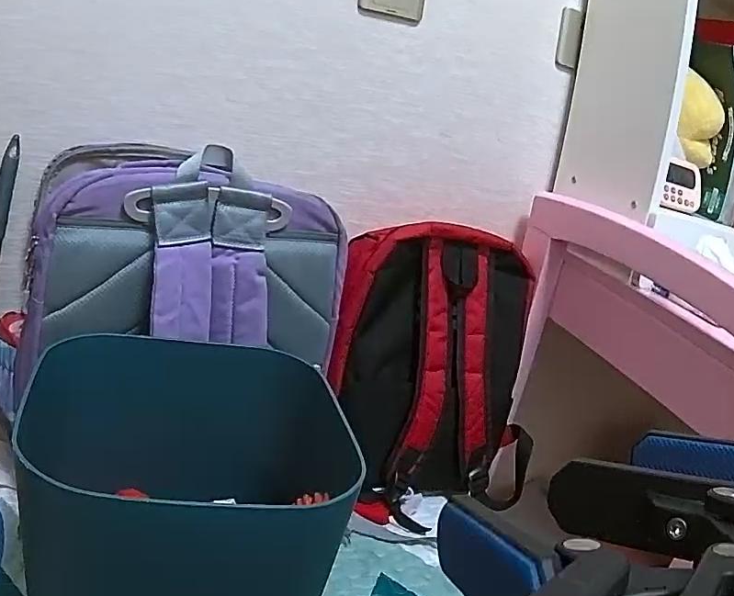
point x=95, y=64 depth from viewpoint:
27.6 inches
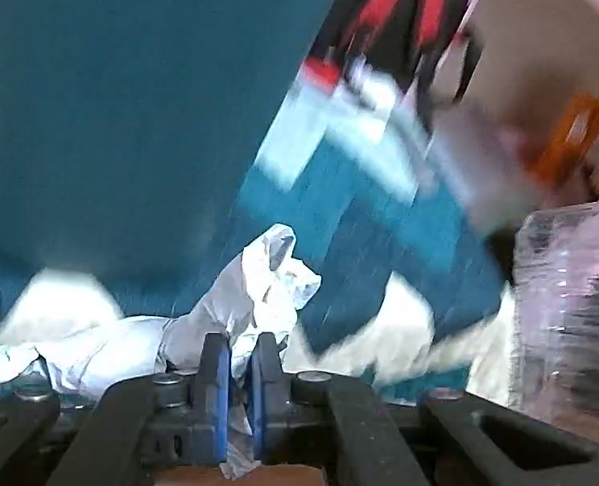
point x=580, y=471 depth from viewpoint:
2.7 inches
